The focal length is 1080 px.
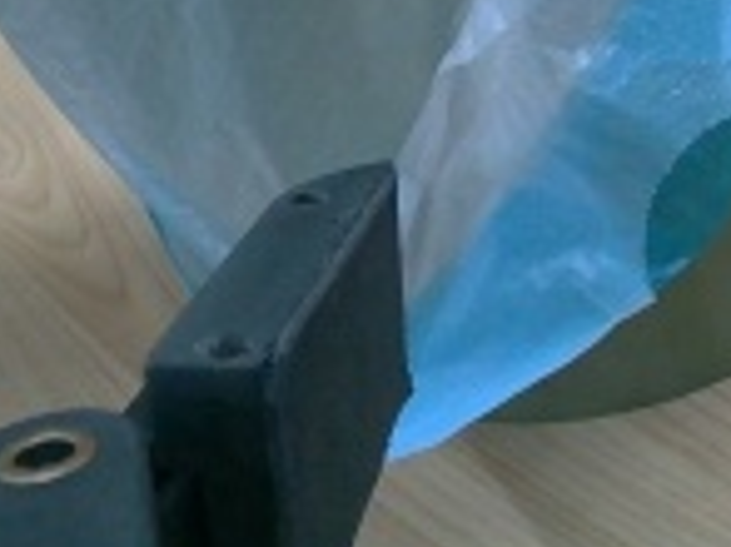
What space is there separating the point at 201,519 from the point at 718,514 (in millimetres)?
140

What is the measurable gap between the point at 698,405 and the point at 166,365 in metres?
0.159

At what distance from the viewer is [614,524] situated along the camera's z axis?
0.661ft

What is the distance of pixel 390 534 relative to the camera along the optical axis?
0.224 m

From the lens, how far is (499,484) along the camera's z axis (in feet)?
0.722

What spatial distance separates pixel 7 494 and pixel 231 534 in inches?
0.57

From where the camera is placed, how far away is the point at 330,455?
0.279 ft

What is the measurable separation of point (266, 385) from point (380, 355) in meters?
0.026

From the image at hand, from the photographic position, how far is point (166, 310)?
316mm

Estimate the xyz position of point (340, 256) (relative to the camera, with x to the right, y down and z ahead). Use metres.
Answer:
(-0.002, -0.001, 0.088)

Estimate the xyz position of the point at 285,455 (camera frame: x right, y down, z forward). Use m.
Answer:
(-0.005, 0.012, 0.075)

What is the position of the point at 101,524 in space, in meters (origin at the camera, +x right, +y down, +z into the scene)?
(-0.014, 0.014, 0.066)

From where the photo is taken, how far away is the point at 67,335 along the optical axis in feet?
1.077

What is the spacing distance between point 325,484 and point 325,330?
0.011 metres

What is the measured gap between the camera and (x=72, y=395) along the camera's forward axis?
0.305m

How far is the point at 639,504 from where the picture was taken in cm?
20.2

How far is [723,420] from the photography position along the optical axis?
0.678 ft
